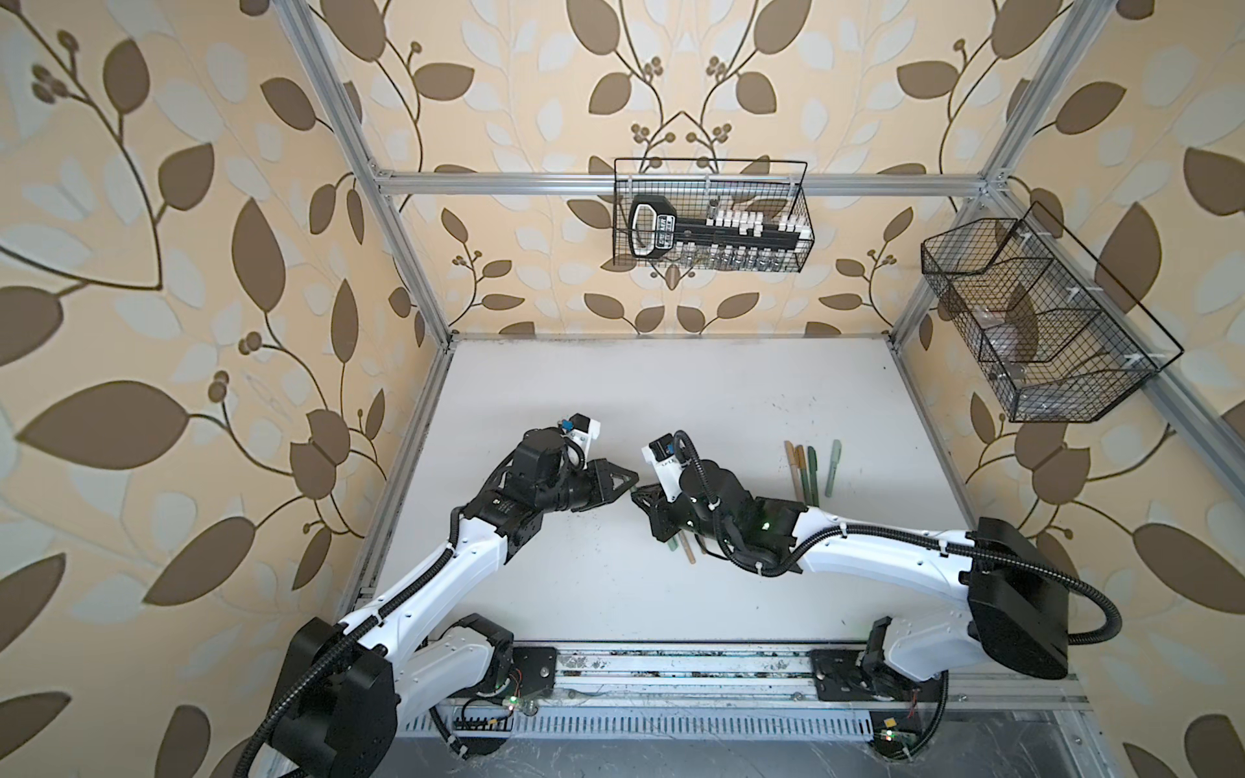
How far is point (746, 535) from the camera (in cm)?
59.7
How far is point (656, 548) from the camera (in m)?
0.889
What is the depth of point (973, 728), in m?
0.701
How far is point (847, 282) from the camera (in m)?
1.141
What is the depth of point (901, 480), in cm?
97.9
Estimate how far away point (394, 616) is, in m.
0.450
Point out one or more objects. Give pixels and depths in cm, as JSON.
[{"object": "side wire basket", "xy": [1057, 340], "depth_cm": 74.3}]
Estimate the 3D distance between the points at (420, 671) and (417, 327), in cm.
85.9
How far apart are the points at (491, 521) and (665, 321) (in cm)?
78.6
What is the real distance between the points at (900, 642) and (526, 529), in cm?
49.9
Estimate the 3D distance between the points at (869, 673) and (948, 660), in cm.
15.6
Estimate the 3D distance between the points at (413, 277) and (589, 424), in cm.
66.6
